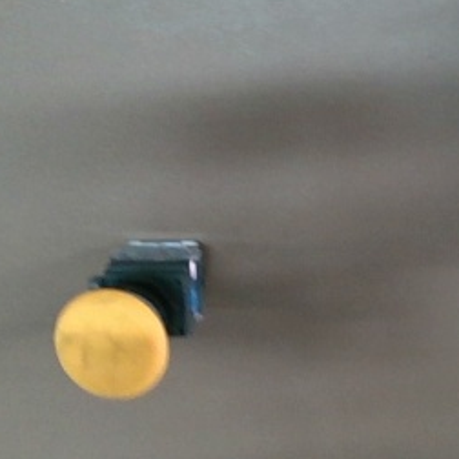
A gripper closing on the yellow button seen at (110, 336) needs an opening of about 3.8 cm.
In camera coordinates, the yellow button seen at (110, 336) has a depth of 23.4 cm.
